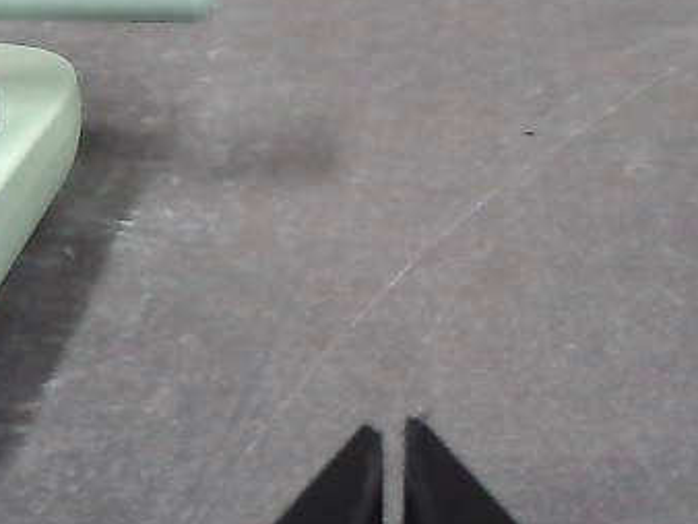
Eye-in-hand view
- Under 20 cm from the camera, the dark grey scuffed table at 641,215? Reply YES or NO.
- NO.
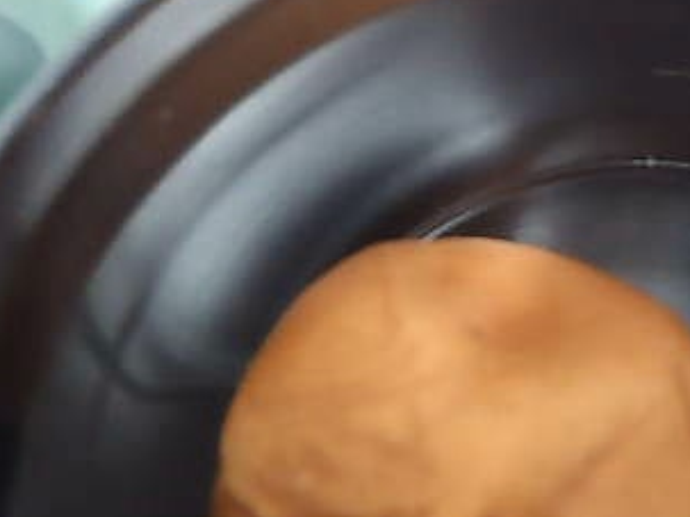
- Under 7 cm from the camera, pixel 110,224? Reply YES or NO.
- NO.
